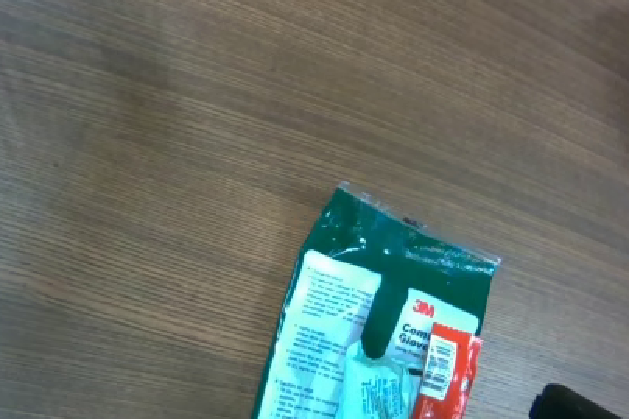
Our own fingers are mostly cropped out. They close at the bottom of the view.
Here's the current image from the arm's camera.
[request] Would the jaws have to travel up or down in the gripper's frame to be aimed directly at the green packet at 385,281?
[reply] Go down.
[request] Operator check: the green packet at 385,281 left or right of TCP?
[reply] Easy: right.
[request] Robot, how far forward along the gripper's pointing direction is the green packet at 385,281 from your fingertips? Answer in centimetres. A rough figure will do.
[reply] It's 20 cm.
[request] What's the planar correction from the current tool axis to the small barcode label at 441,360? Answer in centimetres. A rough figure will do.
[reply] It's 10 cm right and 11 cm down.
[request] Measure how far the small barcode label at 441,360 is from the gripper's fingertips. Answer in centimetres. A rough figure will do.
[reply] The small barcode label at 441,360 is 21 cm away.
